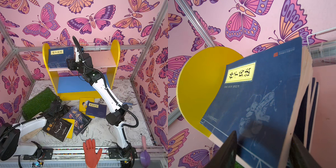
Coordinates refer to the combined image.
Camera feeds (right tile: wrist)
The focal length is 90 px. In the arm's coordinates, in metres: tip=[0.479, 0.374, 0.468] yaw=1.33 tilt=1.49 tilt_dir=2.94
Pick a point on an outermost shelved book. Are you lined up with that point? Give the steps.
Outermost shelved book: at (260, 94)
Spot straight below the gripper: (278, 157)
Offset right in the picture ≈ 0.008 m (measured parallel to the ground, though from here the point appears left of the landing spot)
Offset up in the picture ≈ 0.040 m
Picture right, in the arm's axes = (cos(yaw), sin(yaw)) = (cos(1.33), sin(1.33)) = (0.238, 0.971)
Picture up, in the arm's axes = (-sin(yaw), cos(yaw)) = (-0.971, 0.238)
Move = offset right · picture right + offset up · picture up = 0.008 · (0.238, 0.971) + 0.040 · (-0.971, 0.238) = (-0.037, 0.017) m
New position = tip + move = (0.479, 0.374) + (-0.037, 0.017) = (0.442, 0.391) m
Distance to move = √((-0.037)² + 0.017²) = 0.041 m
Lined up (within 0.02 m)? 0.041 ≥ 0.02, so no
